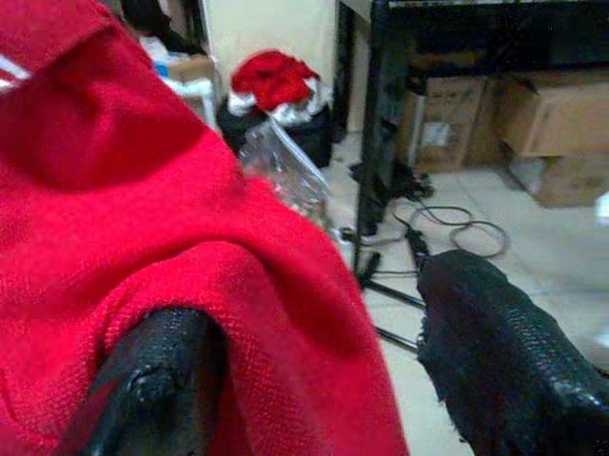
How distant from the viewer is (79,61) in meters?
0.131

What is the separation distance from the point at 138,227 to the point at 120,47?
78mm

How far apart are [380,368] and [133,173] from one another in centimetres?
10.7

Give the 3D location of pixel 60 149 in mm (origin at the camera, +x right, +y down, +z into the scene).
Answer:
(-80, -25, 126)

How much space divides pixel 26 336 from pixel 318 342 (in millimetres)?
71

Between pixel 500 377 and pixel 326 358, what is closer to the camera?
pixel 500 377

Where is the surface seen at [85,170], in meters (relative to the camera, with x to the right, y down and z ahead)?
(-0.073, -0.018, 0.128)

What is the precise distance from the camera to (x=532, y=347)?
0.062m

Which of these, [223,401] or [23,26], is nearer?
[223,401]

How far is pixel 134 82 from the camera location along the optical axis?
14.0 centimetres

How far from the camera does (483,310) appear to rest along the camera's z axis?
7.2 centimetres

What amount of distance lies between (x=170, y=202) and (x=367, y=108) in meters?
0.755

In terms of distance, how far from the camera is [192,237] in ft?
0.323

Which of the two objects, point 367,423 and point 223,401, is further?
point 367,423

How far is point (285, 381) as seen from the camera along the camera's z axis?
0.076 m

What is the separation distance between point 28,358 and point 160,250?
3.5cm

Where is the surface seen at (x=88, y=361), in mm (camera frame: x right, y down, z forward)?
(-39, 25, 69)

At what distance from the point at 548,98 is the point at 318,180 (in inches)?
27.81

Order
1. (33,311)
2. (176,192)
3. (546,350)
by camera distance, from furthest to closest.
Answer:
1. (176,192)
2. (33,311)
3. (546,350)

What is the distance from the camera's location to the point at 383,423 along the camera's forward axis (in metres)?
0.117

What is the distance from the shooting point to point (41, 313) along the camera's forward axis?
3.50 inches

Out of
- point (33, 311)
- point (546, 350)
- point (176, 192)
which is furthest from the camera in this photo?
point (176, 192)

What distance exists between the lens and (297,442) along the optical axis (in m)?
0.077
